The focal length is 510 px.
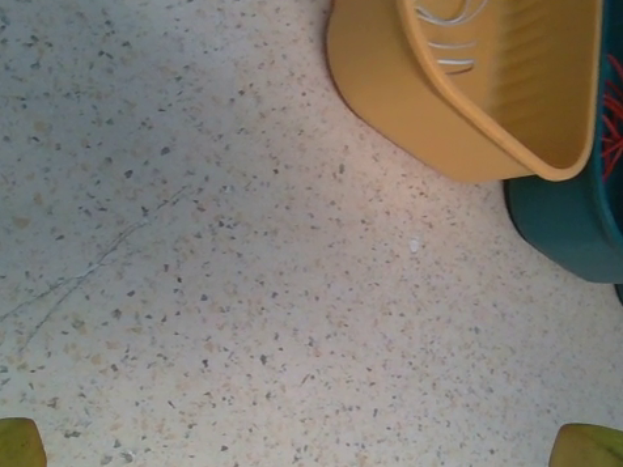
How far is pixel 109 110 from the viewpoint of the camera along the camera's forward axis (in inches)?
7.62

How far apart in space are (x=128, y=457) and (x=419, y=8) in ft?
0.949

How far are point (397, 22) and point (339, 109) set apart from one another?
0.204 feet

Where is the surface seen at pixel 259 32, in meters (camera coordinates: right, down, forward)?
(-0.025, -0.095, 0.245)

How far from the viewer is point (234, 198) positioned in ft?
0.731

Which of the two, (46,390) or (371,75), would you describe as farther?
(371,75)

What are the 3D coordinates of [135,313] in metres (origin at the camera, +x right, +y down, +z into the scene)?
(-0.066, 0.030, 0.187)

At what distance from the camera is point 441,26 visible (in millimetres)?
332

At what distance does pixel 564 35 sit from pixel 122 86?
27.9cm

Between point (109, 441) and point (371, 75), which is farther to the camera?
point (371, 75)

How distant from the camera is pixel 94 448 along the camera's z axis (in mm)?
170

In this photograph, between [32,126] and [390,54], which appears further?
[390,54]

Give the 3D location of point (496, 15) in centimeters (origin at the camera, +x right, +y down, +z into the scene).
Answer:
(13.0, -15.4, 37.3)

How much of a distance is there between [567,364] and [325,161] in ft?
0.835

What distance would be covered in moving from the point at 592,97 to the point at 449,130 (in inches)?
4.51

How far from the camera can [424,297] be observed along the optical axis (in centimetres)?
29.0

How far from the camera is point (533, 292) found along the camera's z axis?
0.362 m

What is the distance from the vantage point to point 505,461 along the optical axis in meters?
0.315

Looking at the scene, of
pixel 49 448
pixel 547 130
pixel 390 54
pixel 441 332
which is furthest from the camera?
pixel 547 130

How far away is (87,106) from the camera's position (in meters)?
0.189

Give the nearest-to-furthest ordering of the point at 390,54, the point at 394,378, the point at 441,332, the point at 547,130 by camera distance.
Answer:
the point at 390,54, the point at 394,378, the point at 441,332, the point at 547,130

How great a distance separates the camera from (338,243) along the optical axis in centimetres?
25.6

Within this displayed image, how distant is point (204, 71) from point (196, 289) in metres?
0.095
